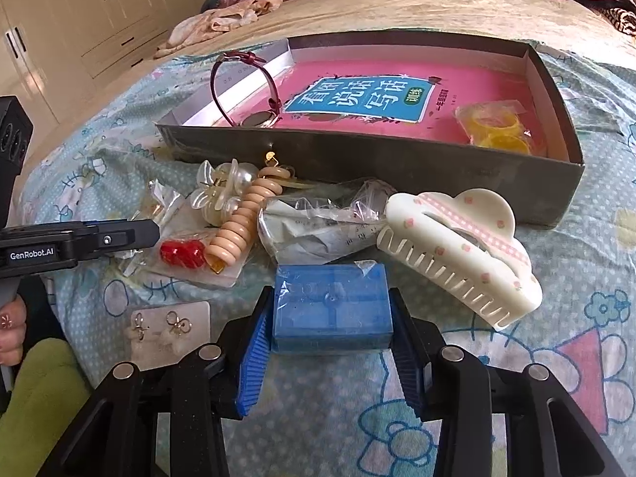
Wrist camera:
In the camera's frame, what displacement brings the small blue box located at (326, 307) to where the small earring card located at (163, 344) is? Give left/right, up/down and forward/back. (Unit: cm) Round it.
8 to the left; 3 down; 2 forward
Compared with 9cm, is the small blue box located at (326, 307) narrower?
Yes.
